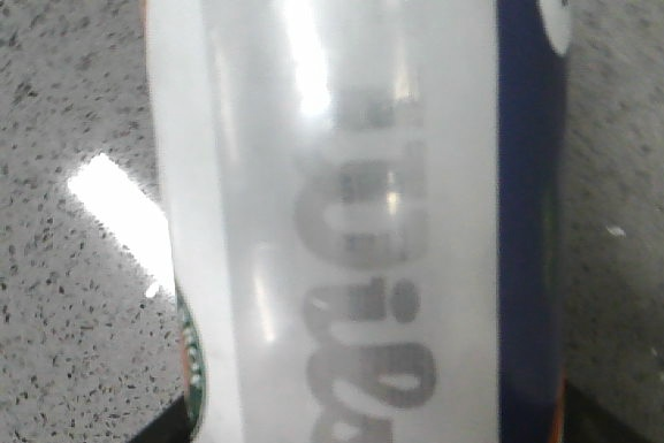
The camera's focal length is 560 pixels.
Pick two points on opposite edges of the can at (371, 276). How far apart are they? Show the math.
True size ≈ 5.3 cm
Endpoints: (176, 276), (556, 276)
Size in pixels = 556 - 176 = 380 px
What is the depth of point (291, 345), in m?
0.072
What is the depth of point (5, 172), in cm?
19.7
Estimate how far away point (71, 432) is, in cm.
19.9
